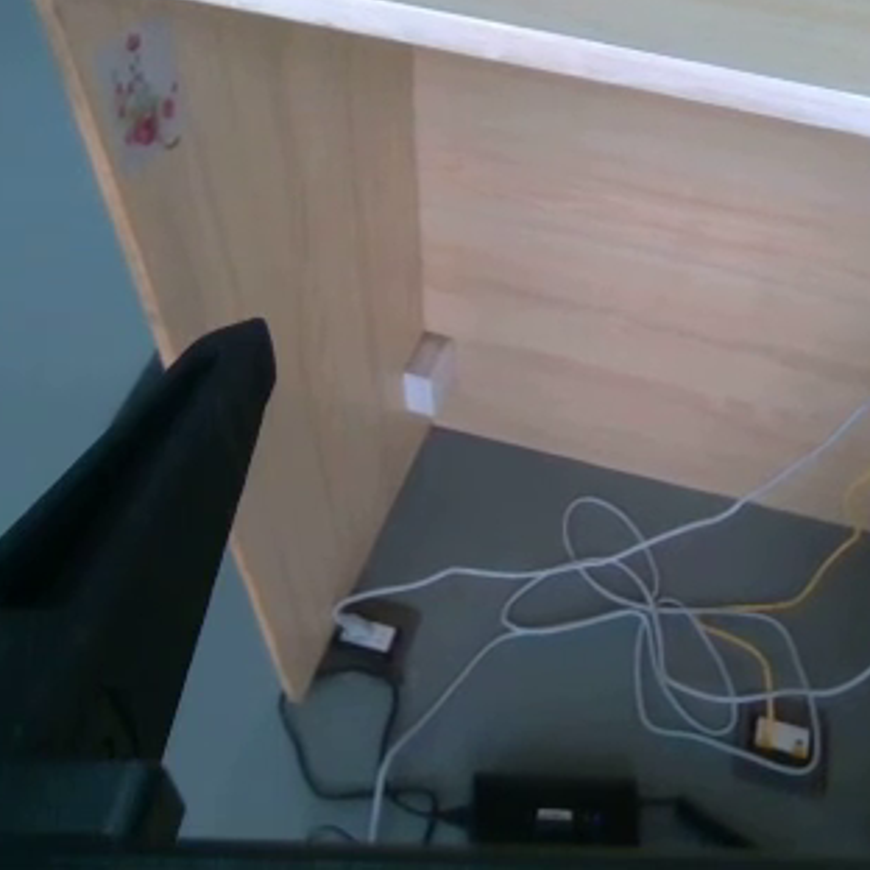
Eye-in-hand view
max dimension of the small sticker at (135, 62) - 0.07 m
